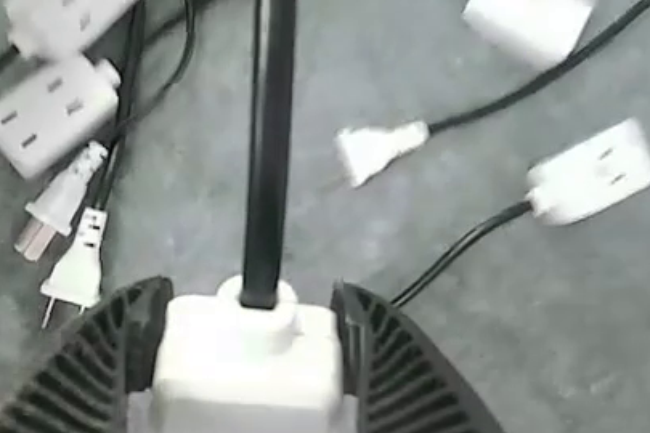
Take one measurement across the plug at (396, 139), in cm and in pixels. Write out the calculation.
Real size ≈ 4.4 cm
Endpoints: (342, 160), (428, 127)
Apparent size = √((428 − 342)² + (160 − 127)²) = 92 px
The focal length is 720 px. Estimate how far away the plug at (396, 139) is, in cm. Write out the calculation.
Depth = focal length × real size / apparent size = 720 × 4.4 / 92 = 34.4 cm
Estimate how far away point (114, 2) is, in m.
0.295
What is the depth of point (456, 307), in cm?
32.5
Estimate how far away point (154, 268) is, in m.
0.307
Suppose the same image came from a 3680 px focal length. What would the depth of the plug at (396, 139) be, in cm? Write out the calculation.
Depth = focal length × real size / apparent size = 3680 × 4.4 / 92 = 176.0 cm
